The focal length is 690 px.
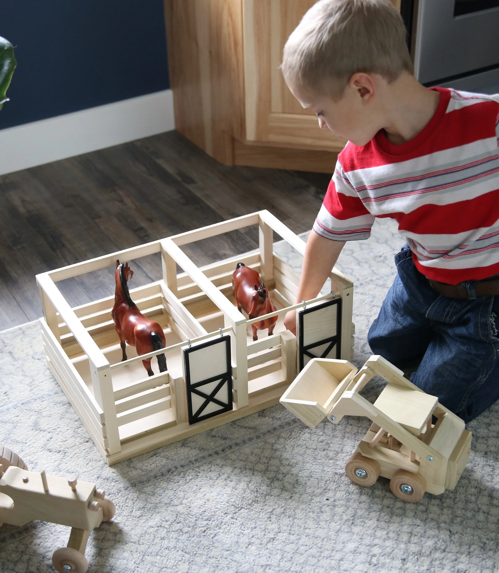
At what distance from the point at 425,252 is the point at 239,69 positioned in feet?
3.25

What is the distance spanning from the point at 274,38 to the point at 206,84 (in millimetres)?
343

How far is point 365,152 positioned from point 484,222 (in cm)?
21

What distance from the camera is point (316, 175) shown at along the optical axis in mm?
2064

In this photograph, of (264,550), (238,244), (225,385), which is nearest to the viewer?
(264,550)

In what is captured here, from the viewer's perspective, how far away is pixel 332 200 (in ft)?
3.78

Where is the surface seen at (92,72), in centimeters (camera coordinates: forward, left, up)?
(214, 48, 66)

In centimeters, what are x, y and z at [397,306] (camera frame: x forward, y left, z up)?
(125, -27, -4)

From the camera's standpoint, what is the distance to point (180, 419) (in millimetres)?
1180

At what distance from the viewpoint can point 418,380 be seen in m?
1.20

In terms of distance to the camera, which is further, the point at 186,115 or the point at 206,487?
the point at 186,115

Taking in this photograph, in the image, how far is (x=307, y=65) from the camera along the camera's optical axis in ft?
2.93

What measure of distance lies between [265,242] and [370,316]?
0.28 m

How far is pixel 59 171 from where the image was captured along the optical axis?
2125mm

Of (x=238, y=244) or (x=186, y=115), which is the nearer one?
(x=238, y=244)

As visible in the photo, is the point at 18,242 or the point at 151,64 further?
the point at 151,64

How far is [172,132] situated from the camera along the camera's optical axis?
7.65 feet

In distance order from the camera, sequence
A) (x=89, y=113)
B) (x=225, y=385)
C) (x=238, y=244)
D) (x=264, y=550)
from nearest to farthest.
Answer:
1. (x=264, y=550)
2. (x=225, y=385)
3. (x=238, y=244)
4. (x=89, y=113)

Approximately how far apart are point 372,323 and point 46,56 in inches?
50.7

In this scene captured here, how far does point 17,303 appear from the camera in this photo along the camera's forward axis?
1.57 m

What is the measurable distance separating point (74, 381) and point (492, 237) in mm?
710

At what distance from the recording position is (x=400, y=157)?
1.01 meters

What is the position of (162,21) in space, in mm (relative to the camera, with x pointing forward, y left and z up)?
(2188, 274, 836)
